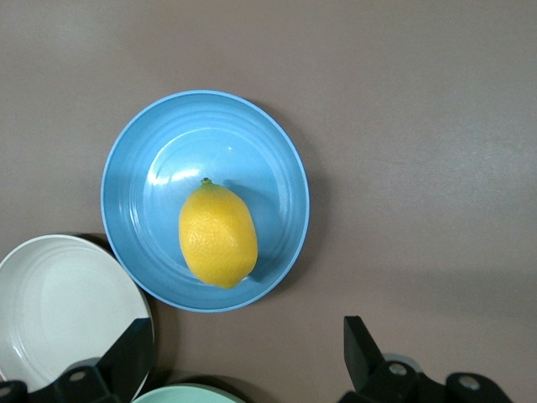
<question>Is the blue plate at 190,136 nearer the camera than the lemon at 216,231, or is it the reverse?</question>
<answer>Pretty sure it's the lemon.</answer>
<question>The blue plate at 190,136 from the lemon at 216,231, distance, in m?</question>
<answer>That's roughly 0.11 metres.</answer>
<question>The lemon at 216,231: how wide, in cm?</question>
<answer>Close to 8 centimetres.</answer>
